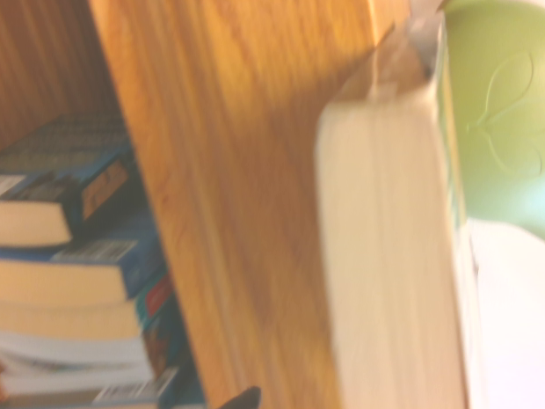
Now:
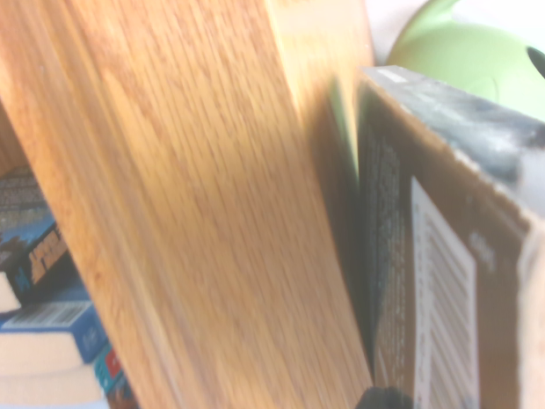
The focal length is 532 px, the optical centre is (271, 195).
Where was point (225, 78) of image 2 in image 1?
[315, 5]
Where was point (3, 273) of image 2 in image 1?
[60, 205]
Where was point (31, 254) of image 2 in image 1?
[84, 190]
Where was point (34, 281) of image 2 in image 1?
[84, 218]
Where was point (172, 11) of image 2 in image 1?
out of view
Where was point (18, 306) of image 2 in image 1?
[69, 239]
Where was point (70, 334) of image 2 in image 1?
[118, 268]
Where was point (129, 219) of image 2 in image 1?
[204, 141]
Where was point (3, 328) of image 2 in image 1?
[52, 259]
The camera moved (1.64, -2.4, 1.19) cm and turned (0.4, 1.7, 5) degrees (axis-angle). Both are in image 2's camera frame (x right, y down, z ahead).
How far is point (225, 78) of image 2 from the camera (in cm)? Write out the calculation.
Same point in image 1: (315, 5)
Lens distortion: small
With the camera's turn undone = (315, 5) rotated by (-0.4, -1.7, -5) degrees = (283, 7)
Shift in y = 7 − 78 = -71 px
Pixels from centre = 7 − 195 = -188 px
Depth = (focal length × move down − pixels from centre × move ahead) ÷ shift = (532 × (-2.4) − (-188) × 1.19) ÷ (-71) = (-1276.8 − (-223.72)) ÷ (-71) = -1053.08 ÷ (-71) = 14.8 cm
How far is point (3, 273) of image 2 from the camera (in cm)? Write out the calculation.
Same point in image 1: (60, 205)
Lens distortion: small
With the camera's turn undone = (60, 205) rotated by (-0.4, -1.7, -5) degrees = (43, 228)
Shift in y = 228 − 273 = -45 px
Pixels from centre = 228 − 195 = 33 px
Depth = (focal length × move down − pixels from centre × move ahead) ÷ shift = (532 × (-2.4) − 33 × 1.19) ÷ (-45) = (-1276.8 − 39.27) ÷ (-45) = -1316.07 ÷ (-45) = 29.2 cm
